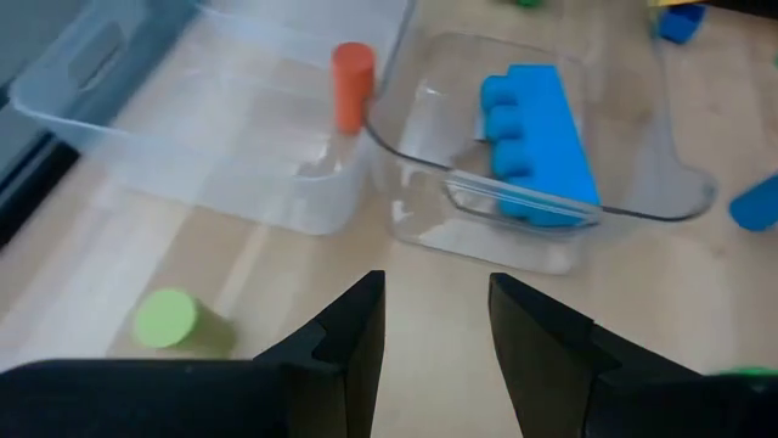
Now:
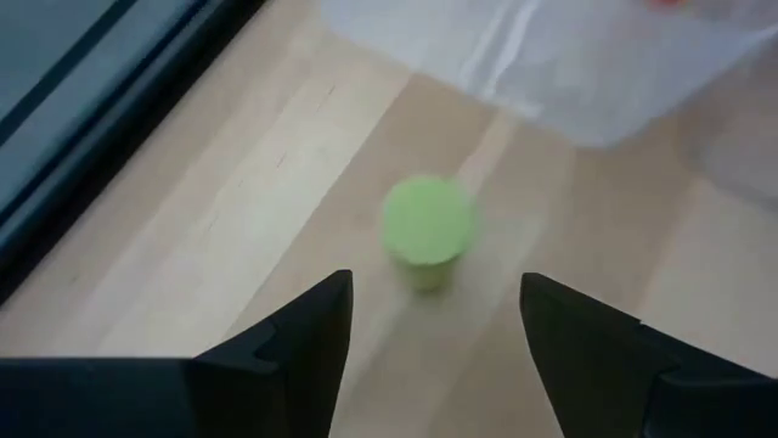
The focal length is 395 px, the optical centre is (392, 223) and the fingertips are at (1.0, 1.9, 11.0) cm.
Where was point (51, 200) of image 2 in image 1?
out of view
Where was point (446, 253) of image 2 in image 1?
[178, 336]
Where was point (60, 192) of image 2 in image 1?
out of view
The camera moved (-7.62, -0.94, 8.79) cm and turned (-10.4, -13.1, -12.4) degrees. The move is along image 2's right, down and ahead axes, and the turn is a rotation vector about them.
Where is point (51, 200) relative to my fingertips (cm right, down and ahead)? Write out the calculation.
In image 1: out of view, so can't triangulate
Depth ≈ 18.8 cm
Right of the camera ≈ -16.5 cm
Down from the camera ≈ -1.1 cm
From the fingertips = (right, down, depth) - fingertips = (-16.5, -1.1, 18.8) - (1.0, 1.9, 11.0) = (-17.5, -3.0, 7.8) cm
Between the fingers? no
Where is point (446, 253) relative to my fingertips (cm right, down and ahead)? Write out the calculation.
In image 1: (178, 336)
Lens distortion: small
Corrected for the turn = (178, 336) rotated by (10.4, 13.1, 12.4) degrees = (277, 222)
Parallax in x = 277 - 446 = -169 px
Pixels from centre = 277 - 392 = -115 px
Depth = (focal length × move right - pixels from centre × move ahead) / parallax = (395 × (-7.62) - (-115) × 8.79) / (-169) = (-3009.9 - (-1010.85)) / (-169) = -1999.05 / (-169) = 11.8 cm
Right of the camera = (x - centre x) × depth / focal length = (446 - 392) × 11.8 / 395 = 1.6 cm
Down from the camera = (y - centre y) × depth / focal length = (253 - 223) × 11.8 / 395 = 0.9 cm
From the fingertips = (right, down, depth) - fingertips = (1.6, 0.9, 11.8) - (1.0, 1.9, 11.0) = (0.6, -1.0, 0.8) cm
Between the fingers? maybe
